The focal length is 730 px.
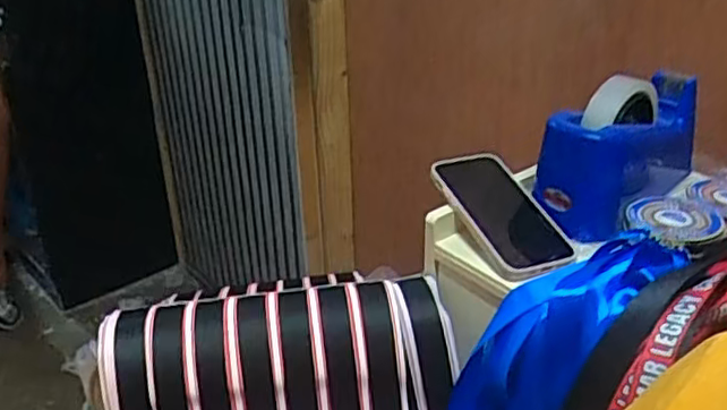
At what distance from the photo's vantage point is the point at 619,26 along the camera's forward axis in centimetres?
101.7

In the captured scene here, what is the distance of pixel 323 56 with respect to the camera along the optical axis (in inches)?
54.47

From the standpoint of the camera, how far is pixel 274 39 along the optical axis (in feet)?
4.47

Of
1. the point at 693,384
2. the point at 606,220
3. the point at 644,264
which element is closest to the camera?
the point at 693,384

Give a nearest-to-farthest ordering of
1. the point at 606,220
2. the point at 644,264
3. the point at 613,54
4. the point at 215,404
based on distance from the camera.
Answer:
the point at 644,264 → the point at 215,404 → the point at 606,220 → the point at 613,54

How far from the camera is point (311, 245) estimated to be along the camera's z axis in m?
1.57

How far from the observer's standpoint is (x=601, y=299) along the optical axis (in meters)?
0.55

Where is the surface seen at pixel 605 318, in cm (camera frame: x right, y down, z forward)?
(17.7, 8.4, 53.9)

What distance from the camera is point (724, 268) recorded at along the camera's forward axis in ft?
1.75

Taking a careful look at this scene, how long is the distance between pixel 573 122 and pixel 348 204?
2.871ft

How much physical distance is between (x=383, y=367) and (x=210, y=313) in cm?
15.7

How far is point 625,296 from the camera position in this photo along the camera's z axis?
0.54 metres

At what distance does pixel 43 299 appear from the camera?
2064 millimetres

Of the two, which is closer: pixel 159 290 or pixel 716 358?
pixel 716 358

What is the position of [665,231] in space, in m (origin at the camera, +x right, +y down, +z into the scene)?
(0.244, 0.022, 0.595)

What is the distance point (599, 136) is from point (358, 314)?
0.860 ft

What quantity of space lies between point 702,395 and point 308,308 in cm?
40.6

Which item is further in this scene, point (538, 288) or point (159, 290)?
point (159, 290)

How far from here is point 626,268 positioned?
55.6 centimetres

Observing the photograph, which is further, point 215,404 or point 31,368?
point 31,368

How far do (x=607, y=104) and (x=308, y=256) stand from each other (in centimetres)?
101.3

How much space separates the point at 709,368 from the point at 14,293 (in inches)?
78.85

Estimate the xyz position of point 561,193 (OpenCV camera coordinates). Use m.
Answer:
(0.175, -0.011, 0.649)
